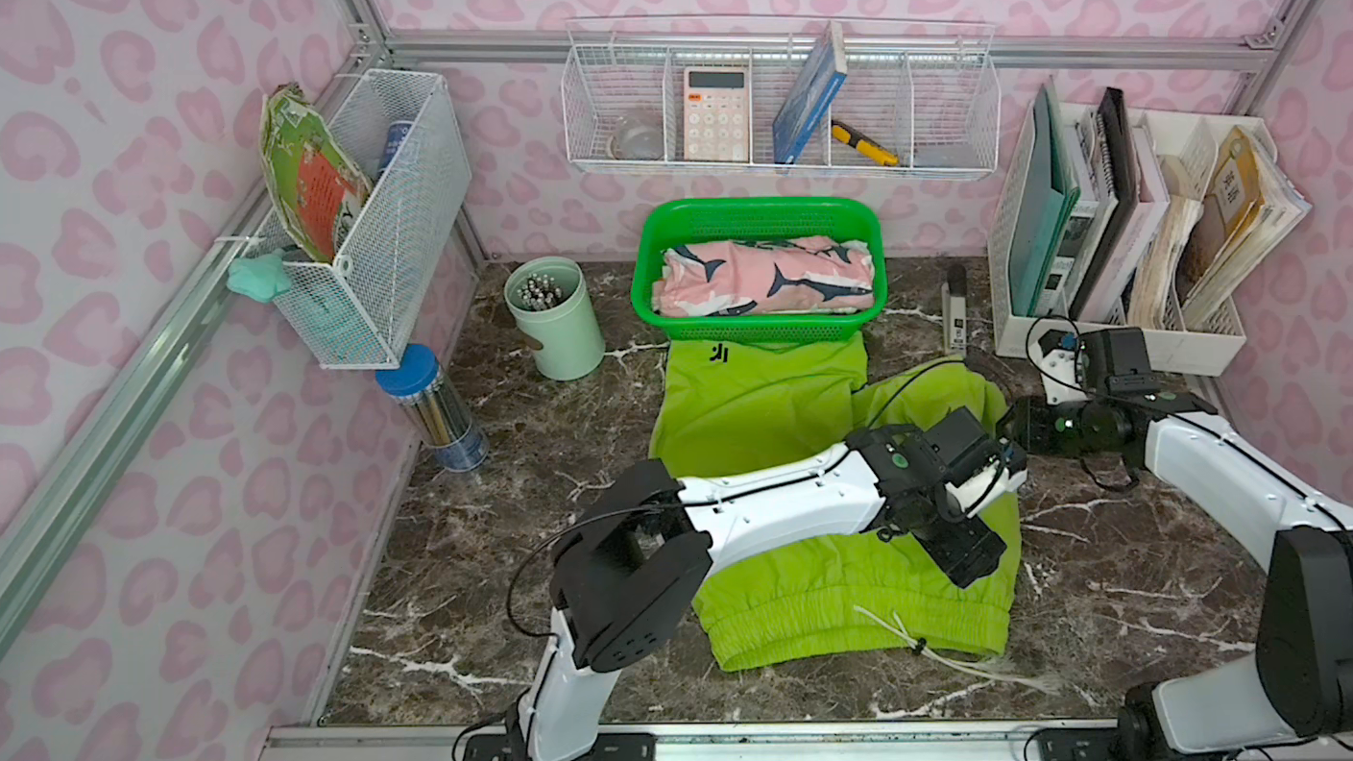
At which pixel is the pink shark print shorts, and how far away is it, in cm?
(803, 275), 100.6 cm
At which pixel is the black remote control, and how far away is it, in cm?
(955, 340), 107.9 cm
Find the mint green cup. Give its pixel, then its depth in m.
(551, 301), 0.951 m
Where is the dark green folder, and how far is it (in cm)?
(1050, 206), 87.9 cm
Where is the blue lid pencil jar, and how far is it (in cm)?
(432, 411), 87.9 cm
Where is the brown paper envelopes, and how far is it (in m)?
(1256, 207), 0.923 m
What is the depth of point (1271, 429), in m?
1.02
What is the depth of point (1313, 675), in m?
0.44
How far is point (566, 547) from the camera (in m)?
0.52
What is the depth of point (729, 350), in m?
1.08
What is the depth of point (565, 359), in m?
1.08
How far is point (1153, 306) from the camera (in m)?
1.00
